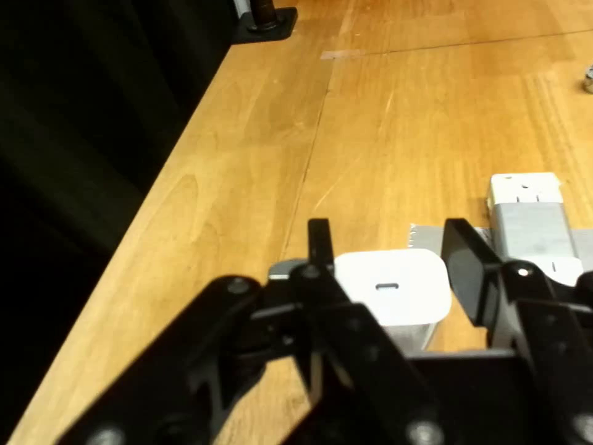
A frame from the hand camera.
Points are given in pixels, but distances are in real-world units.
The vector from pixel <446, 181> to pixel <306, 65> has a length of 10.6 inches.
Measured from the camera, the farther of pixel <306, 65> and pixel <562, 176> is pixel <306, 65>.
The depth at pixel <575, 173> is 13.9 inches.
From the viewpoint of this photo, pixel <542, 183> is 12.4 inches away.
